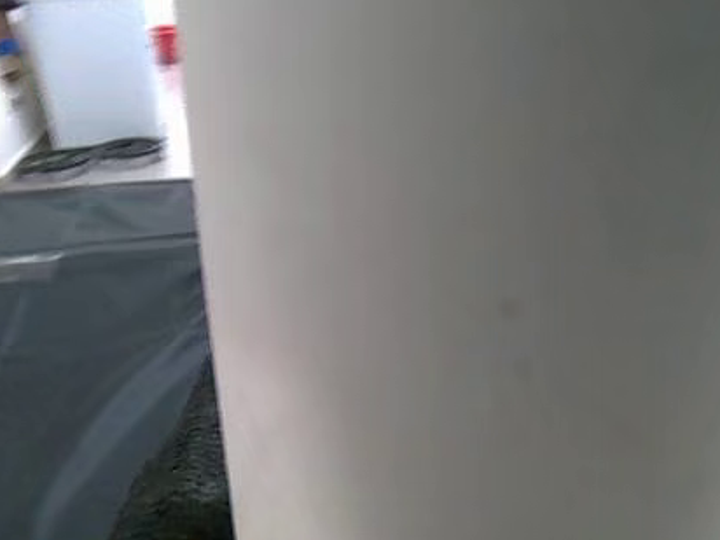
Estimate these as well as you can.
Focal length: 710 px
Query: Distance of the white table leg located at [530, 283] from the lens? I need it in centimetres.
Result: ~5 centimetres
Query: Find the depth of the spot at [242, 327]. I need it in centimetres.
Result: ~6 centimetres
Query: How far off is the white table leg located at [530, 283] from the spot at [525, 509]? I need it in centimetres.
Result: ~2 centimetres
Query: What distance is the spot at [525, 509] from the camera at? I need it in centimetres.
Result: ~5 centimetres
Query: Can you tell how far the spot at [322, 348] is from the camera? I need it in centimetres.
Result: ~5 centimetres
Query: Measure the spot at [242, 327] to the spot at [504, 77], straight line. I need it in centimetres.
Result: ~3 centimetres
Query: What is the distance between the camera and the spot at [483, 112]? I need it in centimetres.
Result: ~4 centimetres
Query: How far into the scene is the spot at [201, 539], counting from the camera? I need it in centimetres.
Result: ~6 centimetres
